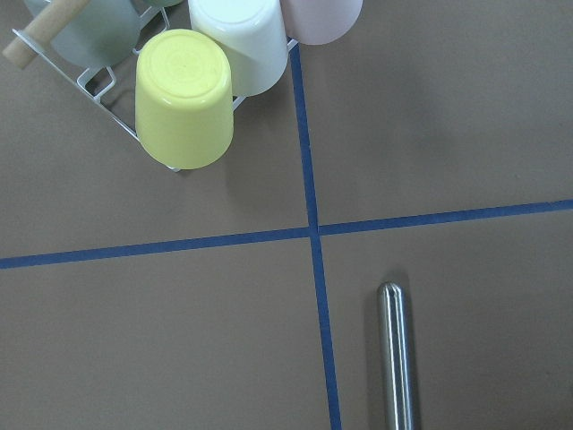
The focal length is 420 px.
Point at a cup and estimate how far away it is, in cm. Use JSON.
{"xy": [183, 98], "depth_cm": 25.3}
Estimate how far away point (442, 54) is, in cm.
42.1
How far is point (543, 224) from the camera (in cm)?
40.6
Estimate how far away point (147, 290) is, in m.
0.40
